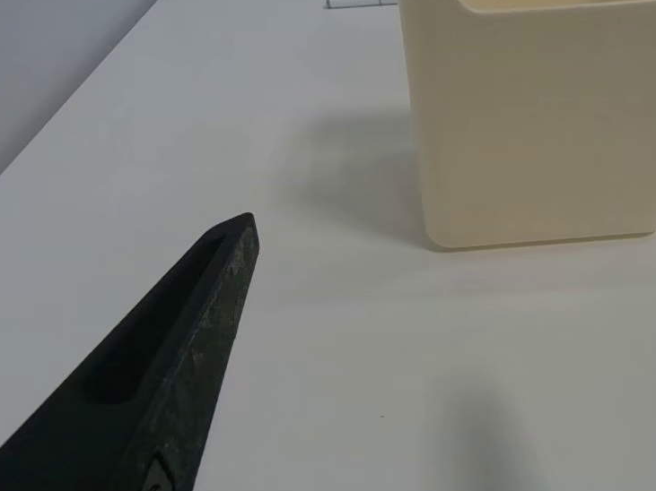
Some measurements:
How far away from the viewer does point (393, 287) sit? I need it in meters. Answer in JSON. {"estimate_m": 0.255}
Compute the depth of point (219, 160) in camera coordinates. I need it in meters. Answer in JSON. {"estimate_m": 0.358}
Report the point-to-point distance between the cream-white box seen at (556, 97) and point (505, 192). I need it in meters. Answer in JSON. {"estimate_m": 0.048}
Which sits closer to the camera, point (495, 432) or point (505, 192), in this frame? Answer in JSON. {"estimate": "point (495, 432)"}
how far point (393, 287) from point (219, 160)
I need it in meters. Answer in JSON. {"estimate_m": 0.155}
What is the distance between the camera and the cream-white box seen at (556, 97)? I need it in meters. Answer in JSON. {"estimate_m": 0.207}
Point (624, 93) from point (209, 452), distance? I need it in meters. Answer in JSON. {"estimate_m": 0.201}
